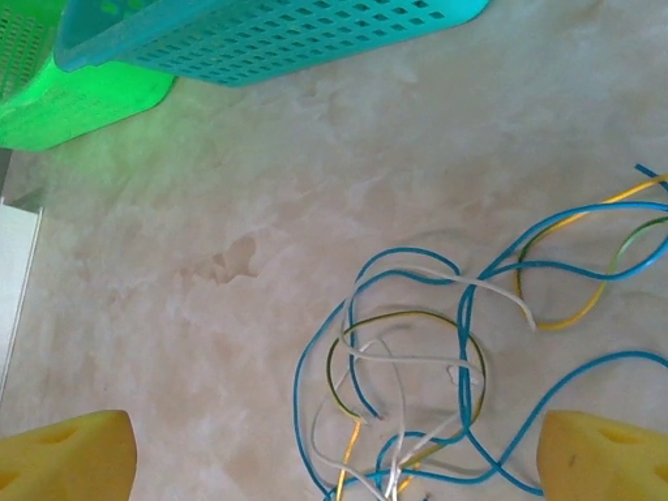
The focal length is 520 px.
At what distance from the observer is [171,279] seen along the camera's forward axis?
13.80 inches

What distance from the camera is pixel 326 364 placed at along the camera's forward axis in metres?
0.243

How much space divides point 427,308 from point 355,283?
41 mm

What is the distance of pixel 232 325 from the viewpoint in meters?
0.296

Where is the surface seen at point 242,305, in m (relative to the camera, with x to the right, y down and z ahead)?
(-0.053, 0.032, 0.295)

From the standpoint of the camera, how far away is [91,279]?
430 mm

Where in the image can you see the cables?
[412,394]

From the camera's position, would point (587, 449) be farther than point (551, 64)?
No

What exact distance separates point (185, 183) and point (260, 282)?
12.2 centimetres

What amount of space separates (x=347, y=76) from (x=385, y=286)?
4.92 inches

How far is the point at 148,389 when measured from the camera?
33.7cm

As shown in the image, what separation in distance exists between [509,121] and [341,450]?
0.159 m

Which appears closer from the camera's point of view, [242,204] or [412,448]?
[412,448]

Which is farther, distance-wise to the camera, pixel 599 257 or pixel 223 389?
pixel 223 389

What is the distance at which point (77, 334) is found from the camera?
42.3cm

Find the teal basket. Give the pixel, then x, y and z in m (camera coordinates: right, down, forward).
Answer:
[308, 3], at (-0.011, -0.104, 0.214)

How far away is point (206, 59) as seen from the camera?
0.286 metres

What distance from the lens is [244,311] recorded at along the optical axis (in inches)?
11.51

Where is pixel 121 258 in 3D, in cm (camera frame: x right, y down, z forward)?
(-16.8, 0.7, 40.5)
